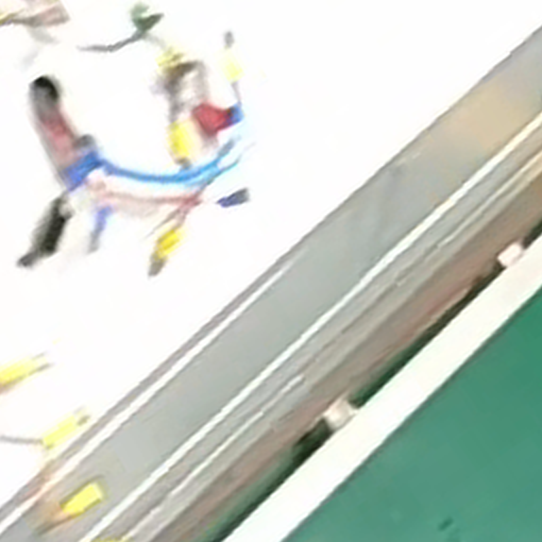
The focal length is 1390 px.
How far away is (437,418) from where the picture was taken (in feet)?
5.487

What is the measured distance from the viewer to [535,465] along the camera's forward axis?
1.698 meters

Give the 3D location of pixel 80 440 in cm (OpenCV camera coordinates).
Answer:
(-8.2, 7.2, 59.7)

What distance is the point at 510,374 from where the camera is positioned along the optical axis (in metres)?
1.716

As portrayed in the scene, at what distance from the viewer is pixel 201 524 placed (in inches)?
57.80

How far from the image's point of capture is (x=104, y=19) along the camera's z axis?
0.583m

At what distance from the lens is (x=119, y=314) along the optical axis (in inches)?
23.79

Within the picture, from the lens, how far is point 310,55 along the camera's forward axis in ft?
2.103

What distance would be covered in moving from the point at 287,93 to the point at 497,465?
1127 millimetres

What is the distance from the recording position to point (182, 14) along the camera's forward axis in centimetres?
59.0

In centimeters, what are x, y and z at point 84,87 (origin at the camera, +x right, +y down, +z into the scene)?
(-8.0, -7.9, 58.9)

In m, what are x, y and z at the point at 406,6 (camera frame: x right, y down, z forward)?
(0.066, -0.128, 0.665)

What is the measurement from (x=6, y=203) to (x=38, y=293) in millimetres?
41

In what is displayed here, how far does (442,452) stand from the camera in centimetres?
167.3

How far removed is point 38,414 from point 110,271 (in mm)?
68
